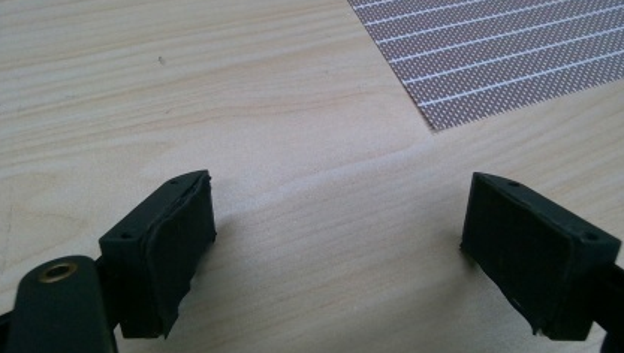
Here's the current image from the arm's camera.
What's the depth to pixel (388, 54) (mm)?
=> Approximately 138 mm
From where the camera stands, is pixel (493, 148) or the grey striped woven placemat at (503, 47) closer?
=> Pixel (493, 148)
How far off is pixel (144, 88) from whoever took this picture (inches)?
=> Approximately 5.1 in
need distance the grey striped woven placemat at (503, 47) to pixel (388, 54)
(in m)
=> Approximately 0.051 m
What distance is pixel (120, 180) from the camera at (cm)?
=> Approximately 11.0 cm
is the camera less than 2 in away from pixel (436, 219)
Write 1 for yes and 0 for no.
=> 0
